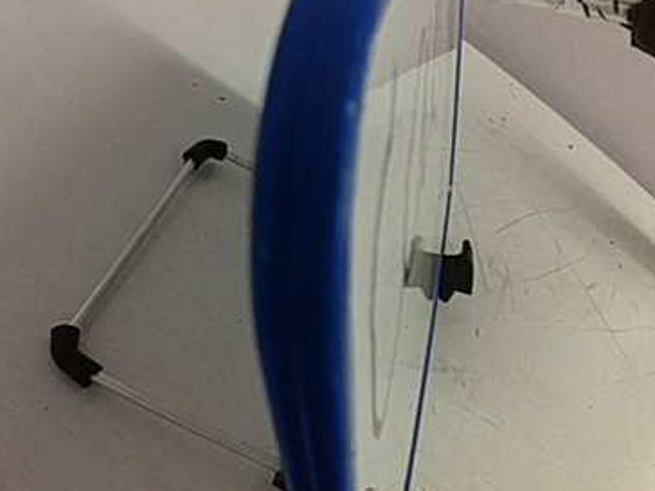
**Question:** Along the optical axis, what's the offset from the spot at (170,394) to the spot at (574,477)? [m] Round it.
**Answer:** 0.07 metres

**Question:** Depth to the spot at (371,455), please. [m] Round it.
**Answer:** 0.26 metres

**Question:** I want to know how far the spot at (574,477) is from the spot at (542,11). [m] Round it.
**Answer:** 0.54 metres

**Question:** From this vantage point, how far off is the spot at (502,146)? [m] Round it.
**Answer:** 0.53 metres

